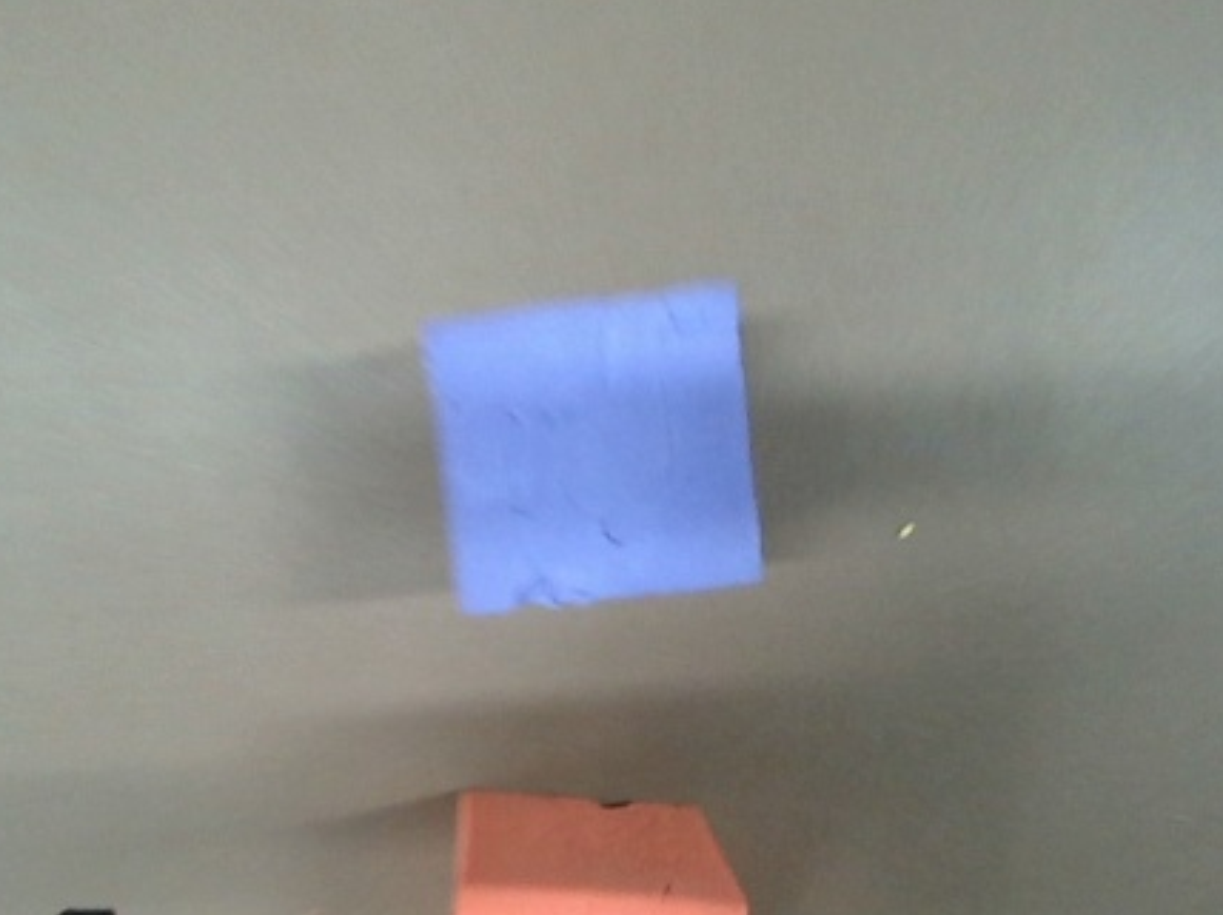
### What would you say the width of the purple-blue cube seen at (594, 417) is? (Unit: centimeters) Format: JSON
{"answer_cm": 6.1}

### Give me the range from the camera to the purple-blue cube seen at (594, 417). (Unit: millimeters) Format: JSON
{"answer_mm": 218}

